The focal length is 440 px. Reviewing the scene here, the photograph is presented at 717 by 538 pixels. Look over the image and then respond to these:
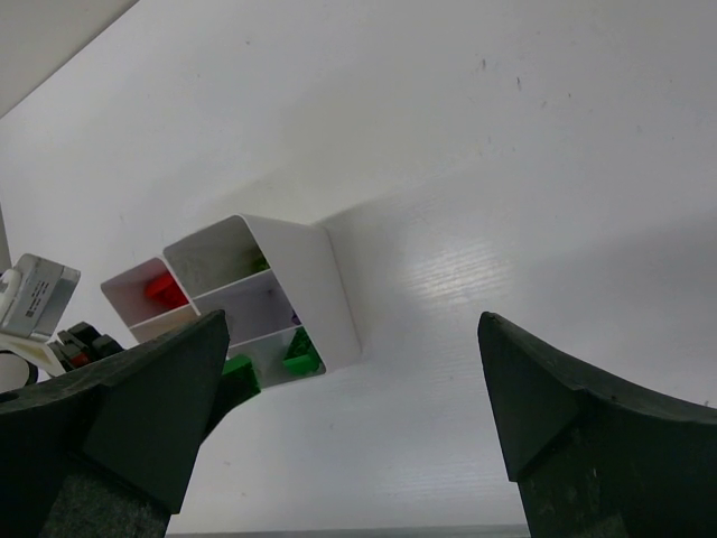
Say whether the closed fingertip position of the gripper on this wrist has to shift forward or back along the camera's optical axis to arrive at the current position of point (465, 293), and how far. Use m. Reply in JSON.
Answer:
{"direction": "forward", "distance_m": 0.251}

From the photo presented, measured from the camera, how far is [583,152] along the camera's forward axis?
1.165 ft

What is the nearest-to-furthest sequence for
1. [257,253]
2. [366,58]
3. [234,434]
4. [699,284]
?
[699,284] → [366,58] → [257,253] → [234,434]

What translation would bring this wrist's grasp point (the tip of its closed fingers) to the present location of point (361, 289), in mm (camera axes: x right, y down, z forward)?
(-1, 5, 298)

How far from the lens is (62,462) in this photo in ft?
0.232

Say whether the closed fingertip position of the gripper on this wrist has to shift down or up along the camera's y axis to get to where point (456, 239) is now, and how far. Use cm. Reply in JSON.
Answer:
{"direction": "up", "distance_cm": 4.3}

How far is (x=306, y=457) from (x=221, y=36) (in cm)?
49.9

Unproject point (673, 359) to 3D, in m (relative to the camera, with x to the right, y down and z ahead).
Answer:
(0.232, 0.071, 0.330)

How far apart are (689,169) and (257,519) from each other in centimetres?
55.9

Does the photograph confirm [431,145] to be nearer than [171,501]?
No

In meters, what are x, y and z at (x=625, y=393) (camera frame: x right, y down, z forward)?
(0.047, 0.023, 0.079)

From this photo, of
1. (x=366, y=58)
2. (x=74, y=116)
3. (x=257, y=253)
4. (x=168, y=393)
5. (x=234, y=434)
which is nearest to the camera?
(x=168, y=393)

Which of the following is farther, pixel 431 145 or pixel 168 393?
pixel 431 145

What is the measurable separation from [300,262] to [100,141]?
1.429 ft

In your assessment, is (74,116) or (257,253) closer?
(257,253)

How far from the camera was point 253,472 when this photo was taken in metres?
0.515

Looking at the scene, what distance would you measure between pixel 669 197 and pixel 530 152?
0.109 m

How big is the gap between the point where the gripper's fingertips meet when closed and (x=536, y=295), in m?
0.269

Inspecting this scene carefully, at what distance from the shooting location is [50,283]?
238mm

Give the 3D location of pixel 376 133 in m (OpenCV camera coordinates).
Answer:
(0.009, -0.130, 0.435)

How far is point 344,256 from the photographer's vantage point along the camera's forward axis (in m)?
0.454

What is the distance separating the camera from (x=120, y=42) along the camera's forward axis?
1.975 ft

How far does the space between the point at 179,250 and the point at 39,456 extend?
0.346 meters

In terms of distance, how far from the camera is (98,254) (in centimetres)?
63.5

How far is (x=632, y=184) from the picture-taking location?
0.340 metres

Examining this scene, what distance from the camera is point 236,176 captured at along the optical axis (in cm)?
51.5

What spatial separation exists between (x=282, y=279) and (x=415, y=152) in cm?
17.4
